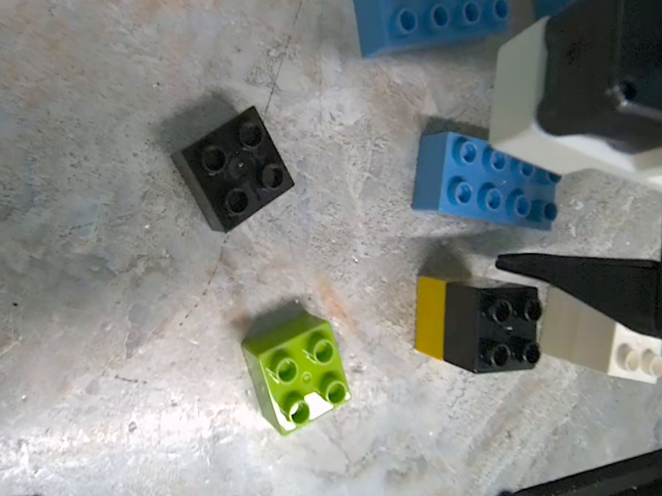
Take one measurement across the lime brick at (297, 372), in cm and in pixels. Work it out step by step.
Actual size ≈ 3.4 cm
Edge pixels: (255, 387), (341, 358)
Apparent size = √((341 − 255)² + (387 − 358)²) = 91 px
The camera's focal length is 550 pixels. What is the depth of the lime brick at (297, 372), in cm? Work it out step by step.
Depth = focal length × actual size ÷ apparent size = 550 × 3.4 ÷ 91 = 20.5 cm
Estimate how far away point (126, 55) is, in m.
0.200
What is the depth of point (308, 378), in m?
0.208
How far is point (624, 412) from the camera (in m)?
0.298
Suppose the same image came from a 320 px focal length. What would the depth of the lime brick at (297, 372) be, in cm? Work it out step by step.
Depth = focal length × actual size ÷ apparent size = 320 × 3.4 ÷ 91 = 12.0 cm
